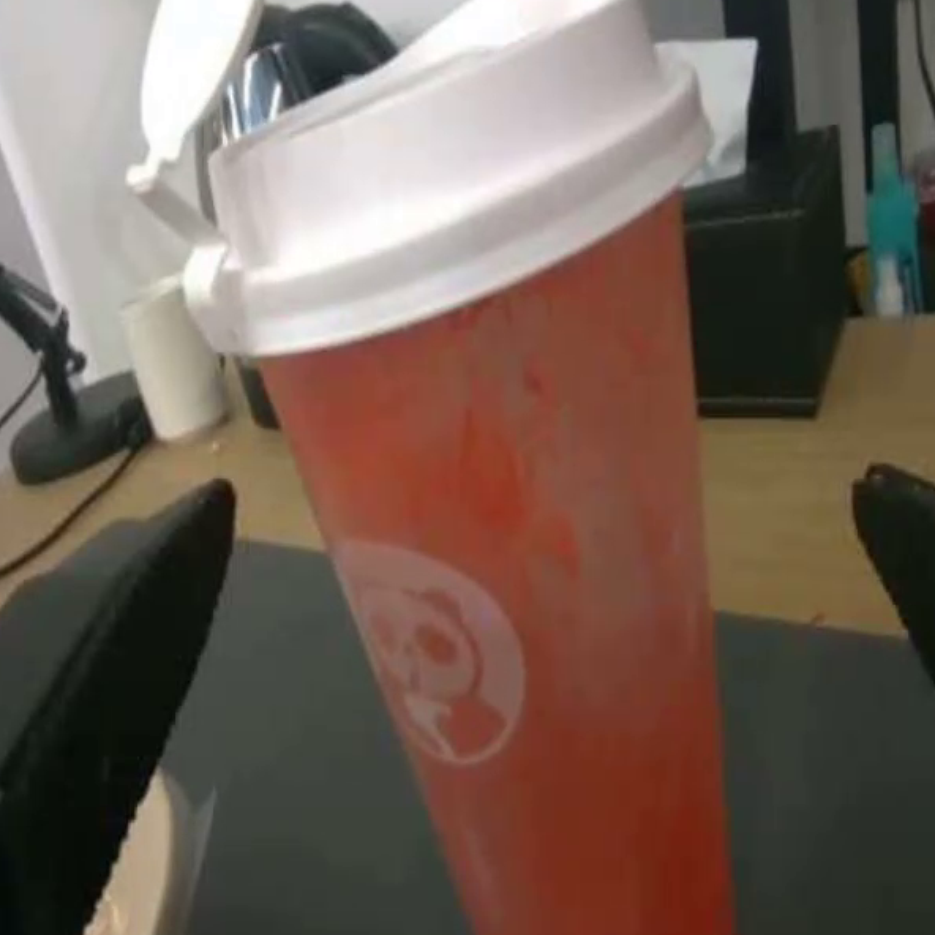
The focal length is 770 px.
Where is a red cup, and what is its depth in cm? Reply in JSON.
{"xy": [496, 452], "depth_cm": 10.8}
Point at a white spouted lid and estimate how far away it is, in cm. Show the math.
Position in the image: (413, 191)
Endpoints: (198, 320), (653, 49)
Apparent size = √((653 − 198)² + (320 − 49)²) = 530 px
Real size ≈ 7.5 cm
Distance = focal length × real size ÷ apparent size = 770 × 7.5 ÷ 530 = 10.9 cm
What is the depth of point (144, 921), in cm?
18.9
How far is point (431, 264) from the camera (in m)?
0.097
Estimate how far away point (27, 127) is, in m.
1.002
